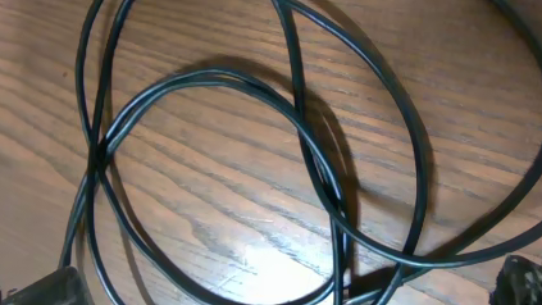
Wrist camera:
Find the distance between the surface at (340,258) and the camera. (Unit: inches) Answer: 7.5
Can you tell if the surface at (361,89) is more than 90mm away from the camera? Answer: Yes
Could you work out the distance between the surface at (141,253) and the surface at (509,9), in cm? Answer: 22.4
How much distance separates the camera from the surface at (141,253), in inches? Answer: 9.6
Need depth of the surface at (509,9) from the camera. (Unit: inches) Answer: 6.8
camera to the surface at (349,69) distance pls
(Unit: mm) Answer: 199
